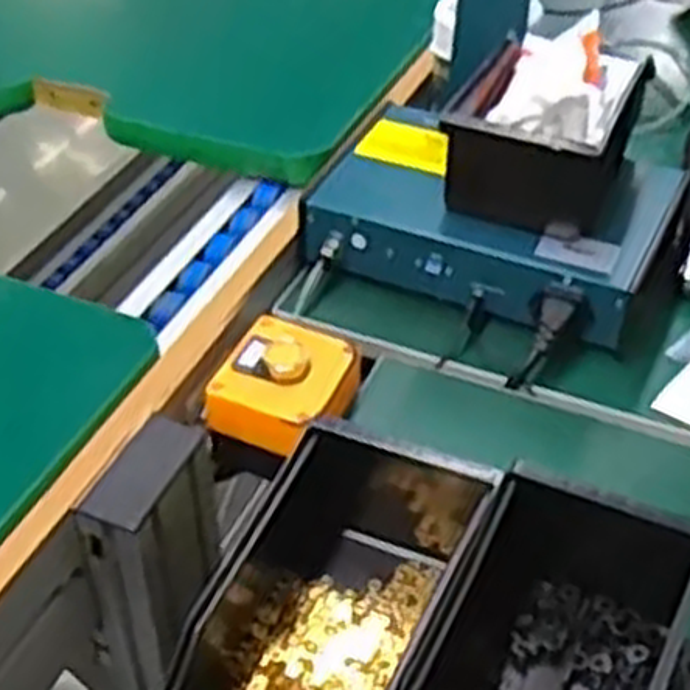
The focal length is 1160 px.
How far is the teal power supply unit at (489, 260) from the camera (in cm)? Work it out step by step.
Endpoints: (327, 172), (650, 262)
Actual size ≈ 23.5 cm
Size in pixels = √((650 − 327)² + (262 − 172)²) = 335 px
Depth = focal length × actual size / size in pixels = 1160 × 23.5 / 335 = 81.4 cm
